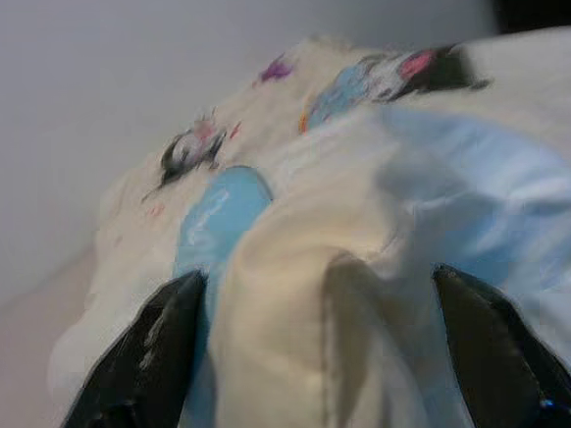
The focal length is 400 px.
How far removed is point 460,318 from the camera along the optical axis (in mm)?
92

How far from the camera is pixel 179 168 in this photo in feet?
2.619

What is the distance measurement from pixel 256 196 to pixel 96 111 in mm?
789

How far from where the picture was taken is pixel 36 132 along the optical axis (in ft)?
2.594

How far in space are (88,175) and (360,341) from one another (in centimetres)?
85.7

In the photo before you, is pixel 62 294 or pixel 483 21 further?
pixel 483 21

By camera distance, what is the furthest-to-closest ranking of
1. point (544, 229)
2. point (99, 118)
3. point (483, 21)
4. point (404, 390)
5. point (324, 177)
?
point (483, 21) > point (99, 118) > point (544, 229) > point (324, 177) > point (404, 390)

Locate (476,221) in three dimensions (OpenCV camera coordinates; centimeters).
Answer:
(6.0, 0.2, 12.6)

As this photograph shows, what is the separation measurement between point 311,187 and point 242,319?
0.136 feet

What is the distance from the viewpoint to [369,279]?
86 mm

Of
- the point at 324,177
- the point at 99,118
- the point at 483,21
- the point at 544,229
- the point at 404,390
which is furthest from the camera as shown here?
the point at 483,21

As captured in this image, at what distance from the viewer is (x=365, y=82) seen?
0.590 m

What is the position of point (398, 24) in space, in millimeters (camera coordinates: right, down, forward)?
(252, -423, 889)

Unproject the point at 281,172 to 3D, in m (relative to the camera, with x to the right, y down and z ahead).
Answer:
(-0.001, -0.014, 0.135)

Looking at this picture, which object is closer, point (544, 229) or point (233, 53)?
point (544, 229)

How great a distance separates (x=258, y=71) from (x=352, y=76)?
0.894ft

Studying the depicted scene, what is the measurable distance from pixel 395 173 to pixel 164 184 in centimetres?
74.6

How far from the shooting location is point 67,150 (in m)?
0.804

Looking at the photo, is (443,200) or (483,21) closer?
(443,200)

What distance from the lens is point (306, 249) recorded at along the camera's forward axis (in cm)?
8.7

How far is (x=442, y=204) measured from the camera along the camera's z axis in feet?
0.374

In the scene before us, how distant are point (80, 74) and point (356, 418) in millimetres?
887

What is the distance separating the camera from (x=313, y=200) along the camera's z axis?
0.334 feet
